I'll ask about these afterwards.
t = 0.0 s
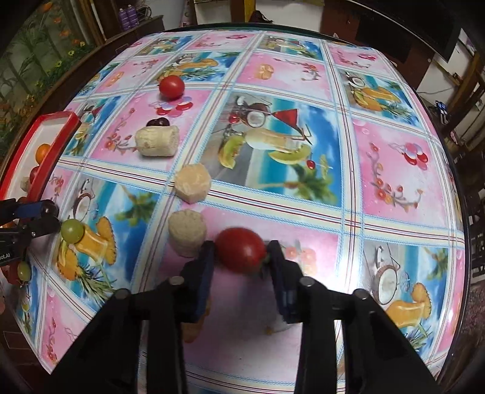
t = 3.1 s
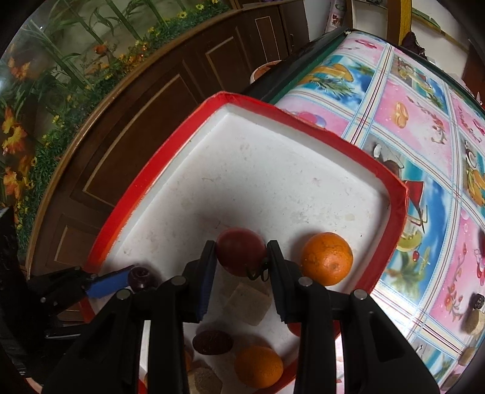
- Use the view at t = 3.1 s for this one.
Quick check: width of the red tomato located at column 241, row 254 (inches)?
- Around 1.2 inches.
